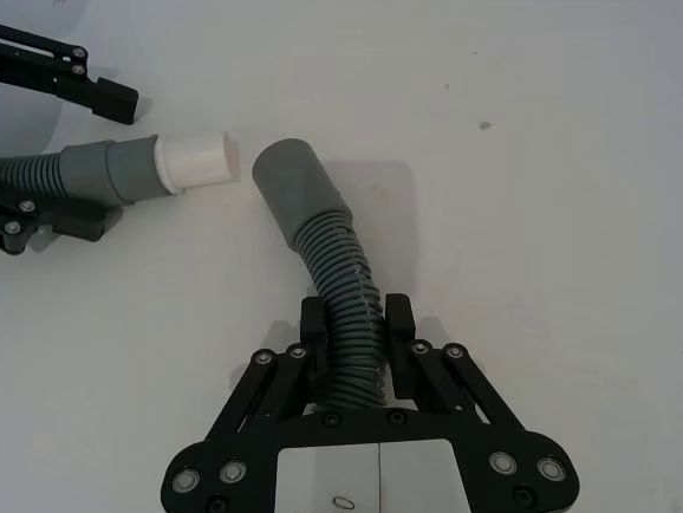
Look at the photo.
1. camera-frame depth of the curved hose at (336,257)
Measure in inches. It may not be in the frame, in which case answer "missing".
6.5 inches
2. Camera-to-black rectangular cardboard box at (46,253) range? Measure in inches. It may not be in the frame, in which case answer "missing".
missing
